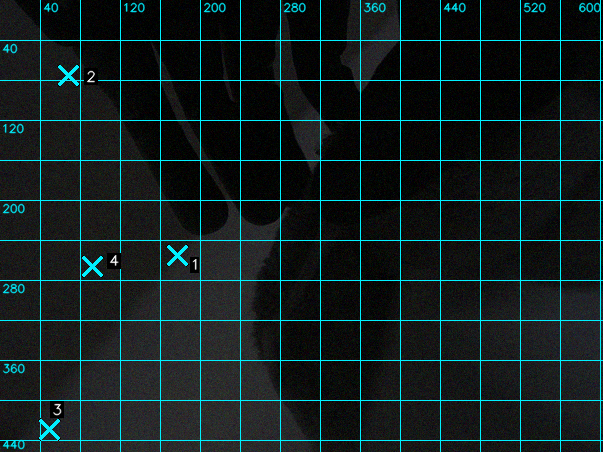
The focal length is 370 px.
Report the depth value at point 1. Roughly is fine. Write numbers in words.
Sixty-one centimetres
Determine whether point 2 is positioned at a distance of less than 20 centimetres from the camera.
No
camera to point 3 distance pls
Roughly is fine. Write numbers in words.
Forty-eight centimetres
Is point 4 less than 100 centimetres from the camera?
Yes
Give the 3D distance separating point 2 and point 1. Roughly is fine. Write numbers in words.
Thirty centimetres
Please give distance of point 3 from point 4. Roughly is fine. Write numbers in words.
Twenty-two centimetres
